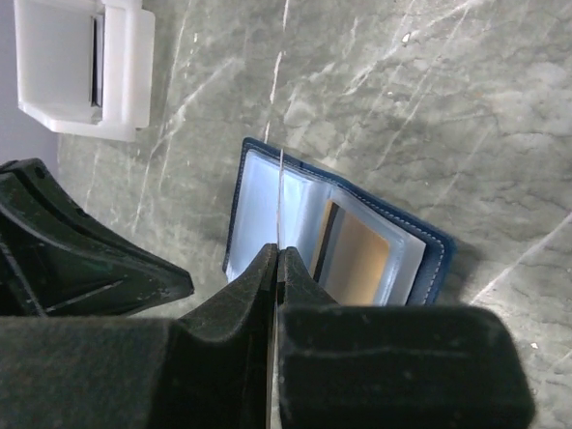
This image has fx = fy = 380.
* **lens-to-surface at 314,237 distance:** 8.1 inches
* **estimated depth of the surface at 529,194:** 5.5 inches
* **farther from lens, the surface at 93,299 or the surface at 569,313:** the surface at 93,299
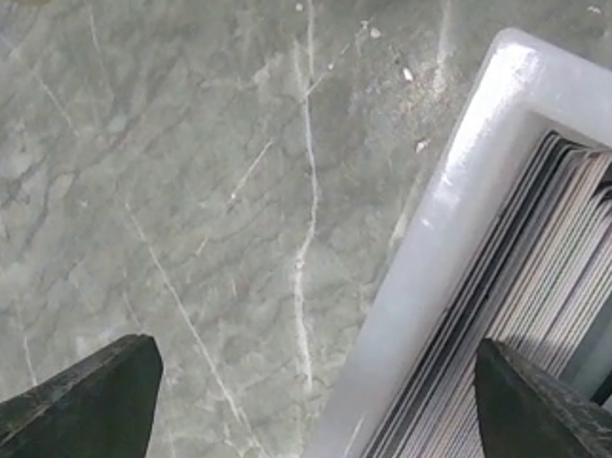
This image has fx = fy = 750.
* **lens-to-surface at 516,114 distance:** 4.8 inches
* **estimated depth of the surface at 48,432:** 3.8 inches
* **farther from lens, the surface at 153,249 or the surface at 337,306:** the surface at 153,249
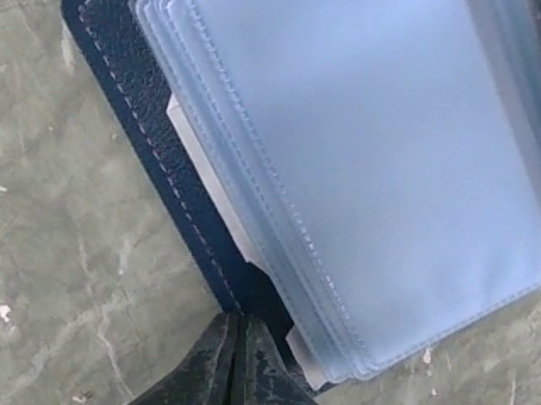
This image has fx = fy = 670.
* **lens-to-surface at 4,77 distance:** 5.1 inches
* **estimated depth of the surface at 44,87:** 5.2 inches
